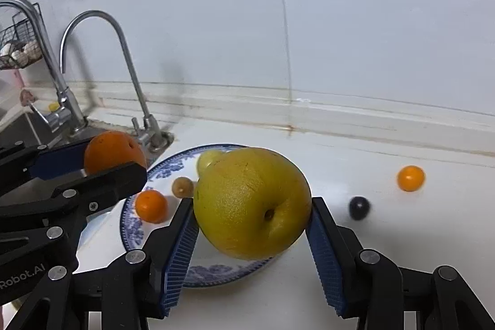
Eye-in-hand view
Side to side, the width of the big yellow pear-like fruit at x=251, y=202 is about 0.05 m.
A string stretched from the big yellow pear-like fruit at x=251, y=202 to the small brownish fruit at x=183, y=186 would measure 0.25 m.
